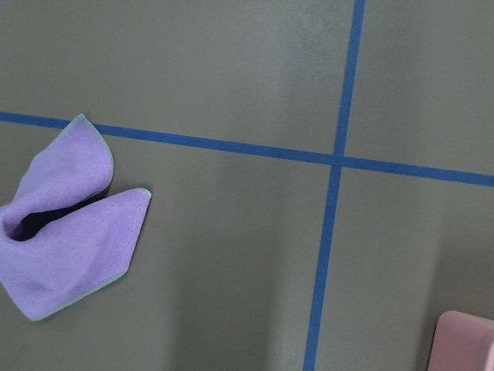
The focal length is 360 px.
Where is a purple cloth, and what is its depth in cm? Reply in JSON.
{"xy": [59, 263], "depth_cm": 30.2}
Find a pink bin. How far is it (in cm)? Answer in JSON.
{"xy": [464, 338], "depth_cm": 25.2}
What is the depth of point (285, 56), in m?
0.353
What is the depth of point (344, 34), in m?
0.349
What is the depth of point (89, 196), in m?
0.348
